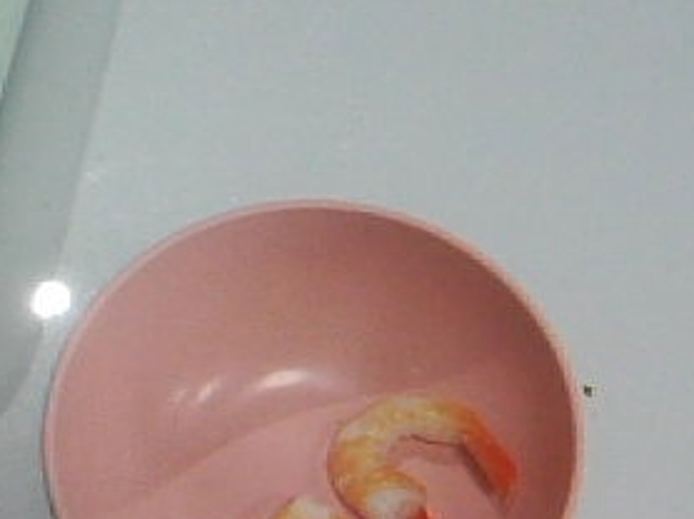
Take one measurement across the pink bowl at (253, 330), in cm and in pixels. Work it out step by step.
Physical span ≈ 13.2 cm
Edge pixels: (46, 446), (580, 446)
Apparent span = 580 − 46 = 534 px
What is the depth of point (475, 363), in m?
0.34
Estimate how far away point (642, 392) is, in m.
0.37
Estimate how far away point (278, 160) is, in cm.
42.0
